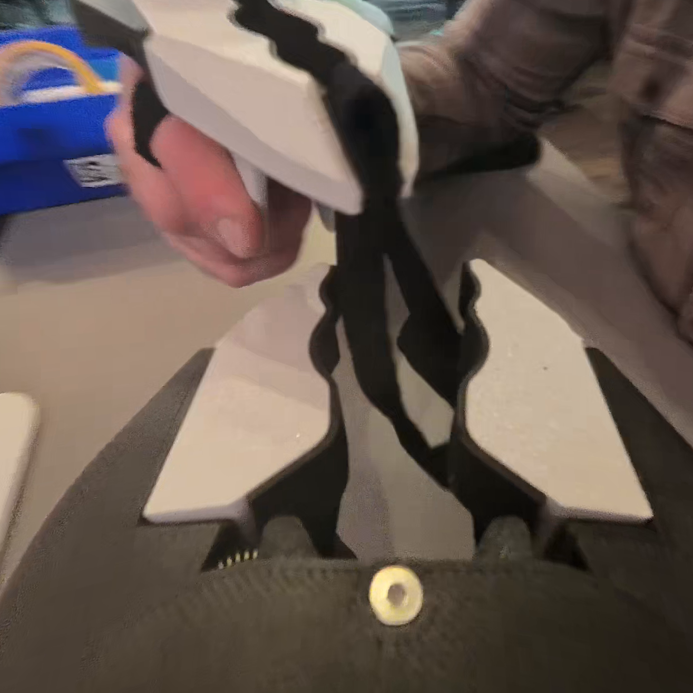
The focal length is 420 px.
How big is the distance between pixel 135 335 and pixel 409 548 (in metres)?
0.245

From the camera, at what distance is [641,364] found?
0.269 m

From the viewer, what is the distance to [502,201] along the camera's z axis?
0.387 metres

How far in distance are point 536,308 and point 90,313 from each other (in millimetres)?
355

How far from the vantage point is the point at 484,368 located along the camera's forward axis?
84 millimetres

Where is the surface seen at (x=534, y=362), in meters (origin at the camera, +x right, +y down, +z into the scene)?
(0.039, 0.003, 0.084)

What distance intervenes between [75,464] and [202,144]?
9.41 inches

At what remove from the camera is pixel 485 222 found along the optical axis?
0.372 meters

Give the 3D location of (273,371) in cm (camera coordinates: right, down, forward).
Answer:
(-1.4, 0.4, 8.9)

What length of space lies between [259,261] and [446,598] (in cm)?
15.7

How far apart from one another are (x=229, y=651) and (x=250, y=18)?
0.166 metres

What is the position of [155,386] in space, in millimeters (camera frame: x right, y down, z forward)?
(-126, 24, 310)

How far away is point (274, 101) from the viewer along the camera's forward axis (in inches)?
3.08

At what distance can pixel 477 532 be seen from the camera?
226 mm

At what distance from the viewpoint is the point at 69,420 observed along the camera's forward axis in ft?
0.991

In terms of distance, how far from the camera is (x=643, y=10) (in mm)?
223

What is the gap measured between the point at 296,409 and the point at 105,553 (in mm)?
32

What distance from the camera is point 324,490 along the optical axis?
7.7 cm
